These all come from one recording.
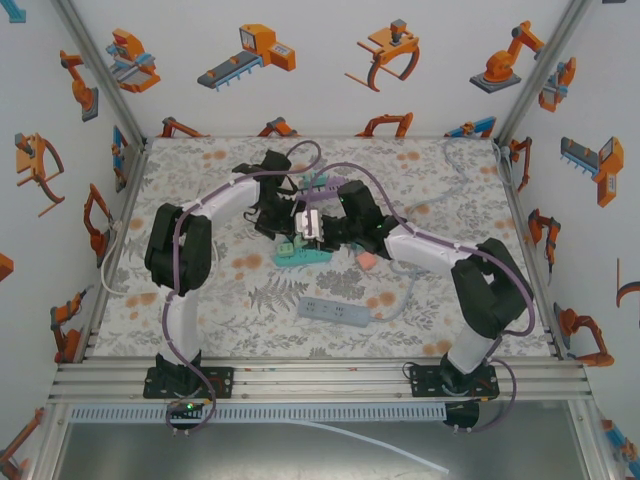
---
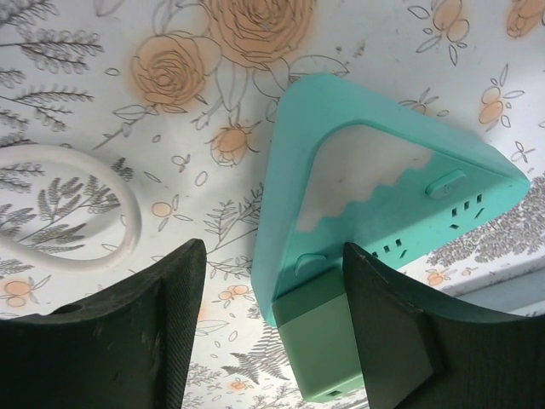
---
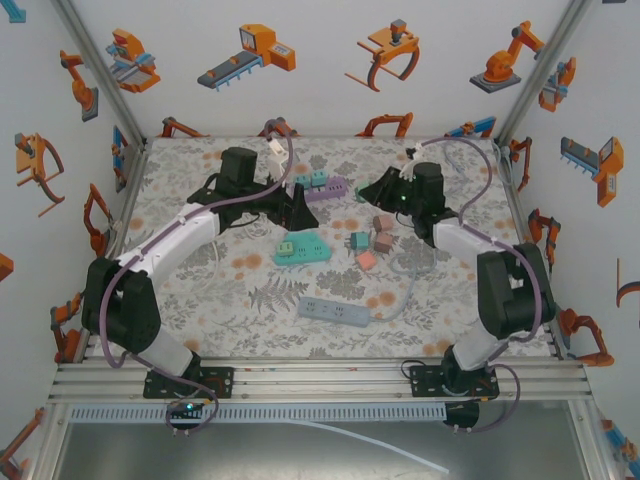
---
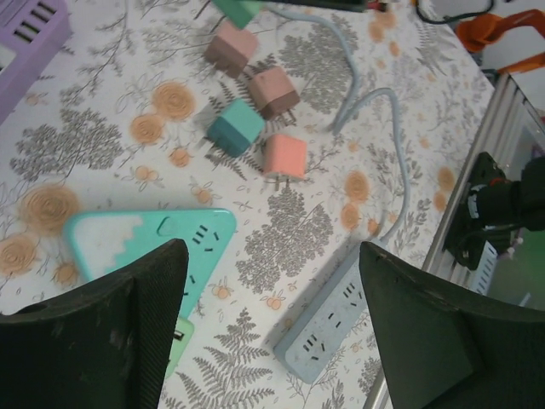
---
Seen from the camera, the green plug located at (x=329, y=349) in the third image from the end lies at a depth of 5.4 inches.
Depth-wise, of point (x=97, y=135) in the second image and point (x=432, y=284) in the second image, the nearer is point (x=97, y=135) in the second image.
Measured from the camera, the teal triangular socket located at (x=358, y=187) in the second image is 4.8 inches away.
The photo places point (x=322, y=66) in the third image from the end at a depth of 5.4 inches.
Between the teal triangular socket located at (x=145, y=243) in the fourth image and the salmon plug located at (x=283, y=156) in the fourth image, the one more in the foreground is the teal triangular socket.
